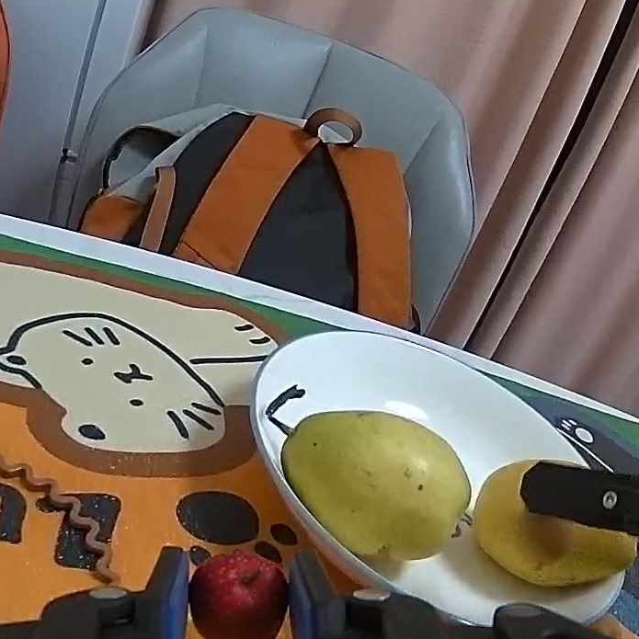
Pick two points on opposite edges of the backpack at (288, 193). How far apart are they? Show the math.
Real size ≈ 34.1 cm
Edges: (115, 142), (410, 230)
Apparent size = sqrt((410 - 115)^2 + (230 - 142)^2) = 308 px
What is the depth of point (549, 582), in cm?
28.7
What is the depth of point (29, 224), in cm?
45.7
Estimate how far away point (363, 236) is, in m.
0.707
